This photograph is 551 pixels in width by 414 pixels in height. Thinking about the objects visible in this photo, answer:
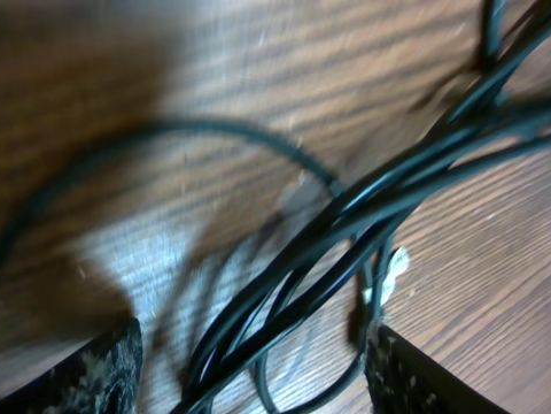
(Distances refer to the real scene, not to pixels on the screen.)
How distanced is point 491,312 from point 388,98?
0.135 meters

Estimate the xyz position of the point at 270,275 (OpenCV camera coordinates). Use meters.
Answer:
(-0.002, 0.018, 0.100)

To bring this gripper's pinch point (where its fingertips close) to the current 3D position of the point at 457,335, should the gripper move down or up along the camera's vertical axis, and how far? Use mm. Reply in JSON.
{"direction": "down", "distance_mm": 26}

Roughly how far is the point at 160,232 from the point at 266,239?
1.17 inches

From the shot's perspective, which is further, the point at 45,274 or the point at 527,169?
the point at 527,169

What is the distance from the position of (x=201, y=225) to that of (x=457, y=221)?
9.7 cm

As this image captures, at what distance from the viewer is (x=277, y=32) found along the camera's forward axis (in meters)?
0.082

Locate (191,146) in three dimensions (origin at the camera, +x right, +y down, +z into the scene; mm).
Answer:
(-19, -14, 84)

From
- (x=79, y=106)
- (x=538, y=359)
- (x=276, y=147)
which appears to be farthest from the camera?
(x=538, y=359)

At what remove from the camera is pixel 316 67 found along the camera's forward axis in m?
0.089

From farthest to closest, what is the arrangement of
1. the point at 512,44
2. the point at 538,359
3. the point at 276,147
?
the point at 538,359 → the point at 512,44 → the point at 276,147

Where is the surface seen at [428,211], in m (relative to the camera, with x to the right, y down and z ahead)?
(0.052, 0.001, 0.130)

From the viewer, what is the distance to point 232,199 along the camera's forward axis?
94 mm

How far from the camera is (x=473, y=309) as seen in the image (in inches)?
6.86

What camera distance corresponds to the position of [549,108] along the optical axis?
0.127 metres

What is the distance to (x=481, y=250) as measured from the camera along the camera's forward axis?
6.12 inches

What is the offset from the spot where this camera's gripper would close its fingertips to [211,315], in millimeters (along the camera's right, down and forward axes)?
(-13, -3, 12)

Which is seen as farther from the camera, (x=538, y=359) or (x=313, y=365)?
(x=538, y=359)

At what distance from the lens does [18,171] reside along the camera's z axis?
7.0cm

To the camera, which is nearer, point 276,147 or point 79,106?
point 79,106

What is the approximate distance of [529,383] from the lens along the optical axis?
0.818ft

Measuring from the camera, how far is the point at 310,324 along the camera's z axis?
12.8cm

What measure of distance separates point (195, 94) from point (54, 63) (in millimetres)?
27

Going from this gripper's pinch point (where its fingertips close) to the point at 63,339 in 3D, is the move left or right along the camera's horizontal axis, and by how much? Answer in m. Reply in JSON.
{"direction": "left", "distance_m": 0.047}

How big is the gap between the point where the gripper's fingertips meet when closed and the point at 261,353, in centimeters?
1.4

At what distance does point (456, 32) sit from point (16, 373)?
144mm

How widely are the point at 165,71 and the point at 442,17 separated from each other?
0.074 m
